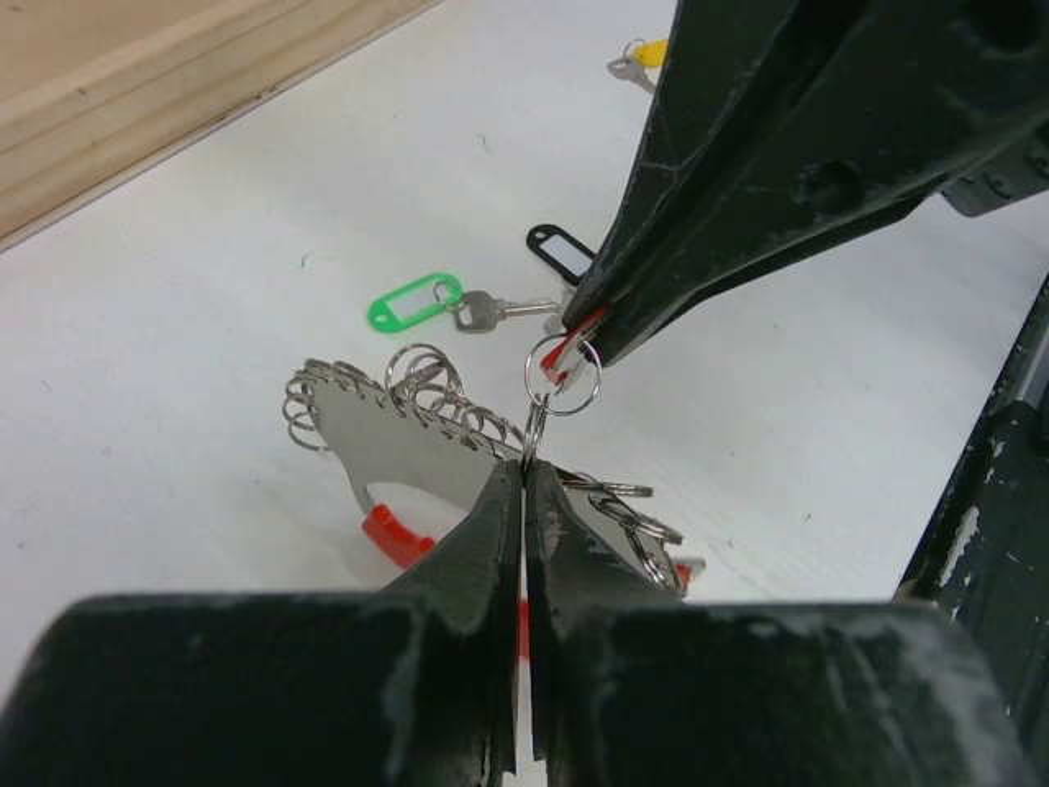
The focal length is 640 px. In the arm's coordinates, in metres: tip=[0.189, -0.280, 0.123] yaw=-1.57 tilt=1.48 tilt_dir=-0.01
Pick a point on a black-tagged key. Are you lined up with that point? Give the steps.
Black-tagged key: pixel (561, 251)
Spot straight below the gripper: (498, 611)
Error right in the picture ≈ 0.028 m
Error up in the picture ≈ 0.184 m
Picture right, in the arm's axes = (cos(yaw), sin(yaw)) = (cos(-1.57), sin(-1.57)) = (0.001, -1.000)
Picture up, in the arm's axes = (-sin(yaw), cos(yaw)) = (1.000, 0.001)
Move = error right × picture right + error up × picture up = 0.028 × (0.001, -1.000) + 0.184 × (1.000, 0.001) = (0.184, -0.028) m
Goal = tip + move = (0.189, -0.280) + (0.184, -0.028) = (0.373, -0.308) m
Length of the move = √(0.184² + (-0.028)²) = 0.186 m
Lined up (within 0.02 m)? 0.186 ≥ 0.02, so no
